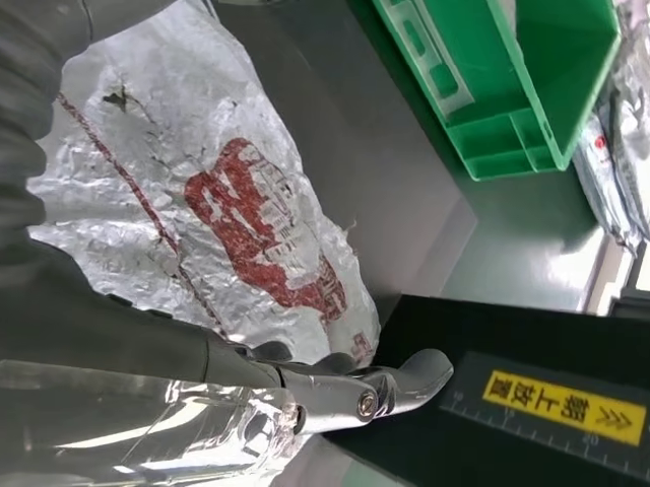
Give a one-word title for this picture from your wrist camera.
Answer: Packages
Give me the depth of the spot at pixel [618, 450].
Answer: Looks like 22.3 cm.
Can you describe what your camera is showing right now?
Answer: A gripper reaches over a crumpled whitish plastic bag with red printing, with a green plastic crate and a black surface bearing a yellow label nearby.
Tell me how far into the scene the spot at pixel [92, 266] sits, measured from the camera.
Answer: The depth is 24.5 cm.
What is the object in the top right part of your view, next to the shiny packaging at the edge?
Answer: A green plastic crate
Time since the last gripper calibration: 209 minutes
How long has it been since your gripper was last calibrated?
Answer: 209 minutes
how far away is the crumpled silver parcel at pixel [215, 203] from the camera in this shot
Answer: About 27.6 cm.
